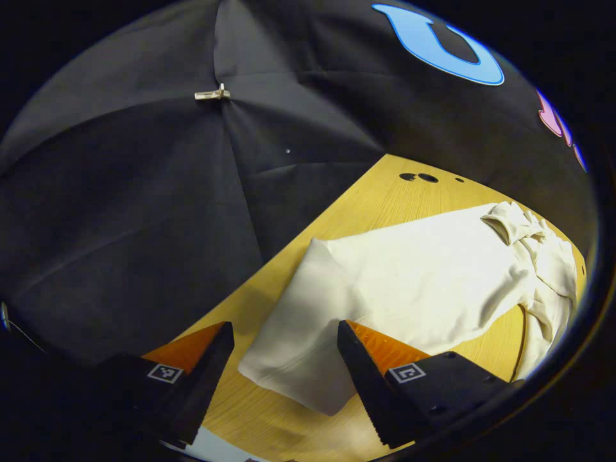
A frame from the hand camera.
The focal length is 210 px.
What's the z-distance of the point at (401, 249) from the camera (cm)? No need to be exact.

approximately 24cm

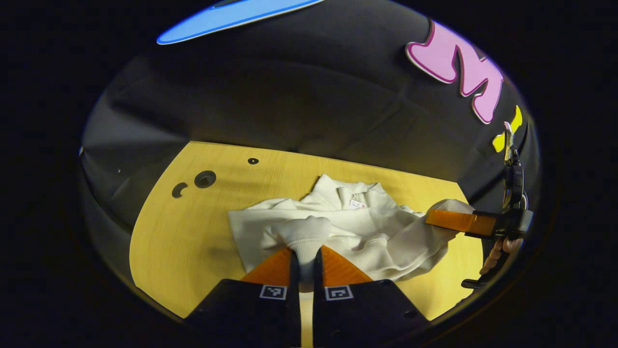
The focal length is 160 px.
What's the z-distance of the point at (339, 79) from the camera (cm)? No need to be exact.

approximately 17cm

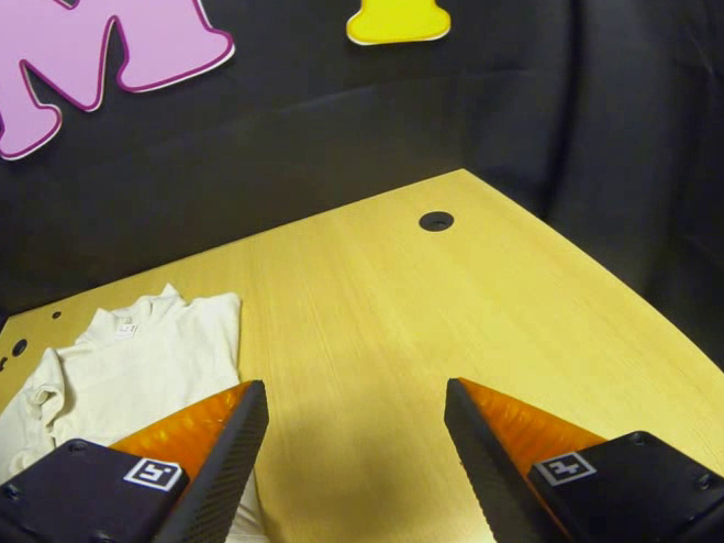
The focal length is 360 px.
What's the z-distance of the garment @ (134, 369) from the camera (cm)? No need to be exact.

approximately 37cm

